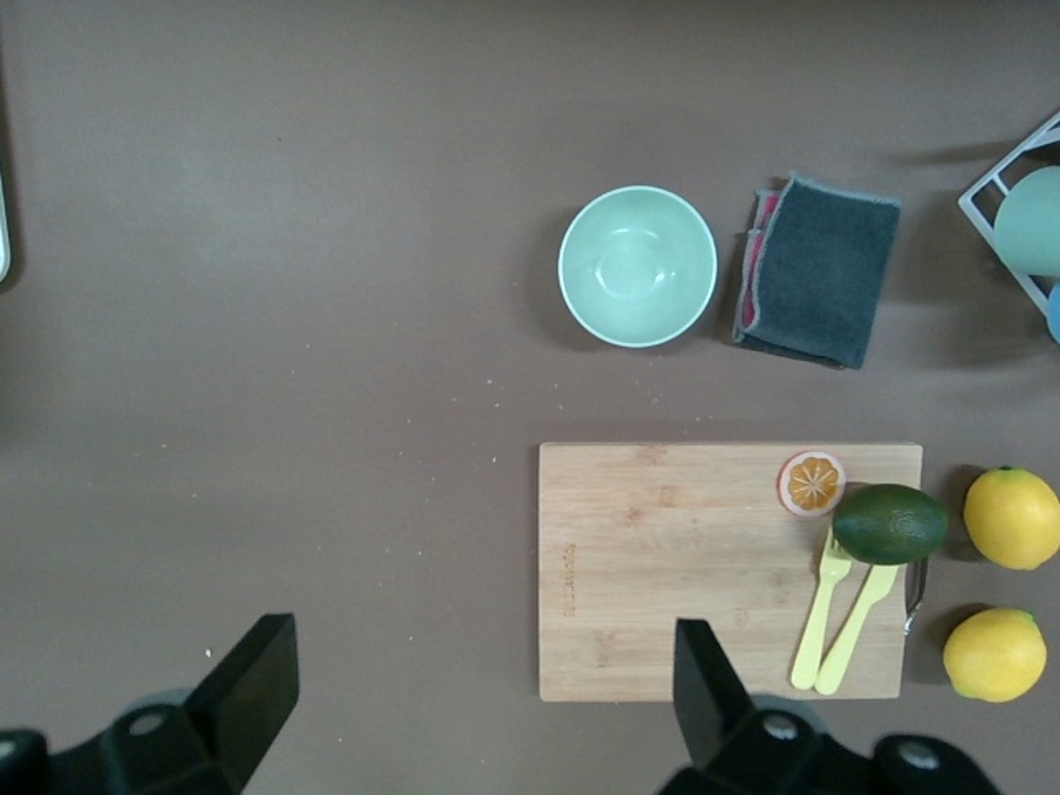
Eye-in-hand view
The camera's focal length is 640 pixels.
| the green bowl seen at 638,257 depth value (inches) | 20.5 |
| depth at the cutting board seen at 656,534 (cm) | 55.8 |
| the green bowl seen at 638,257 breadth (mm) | 119 |
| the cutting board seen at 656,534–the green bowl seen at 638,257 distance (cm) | 23.6 |
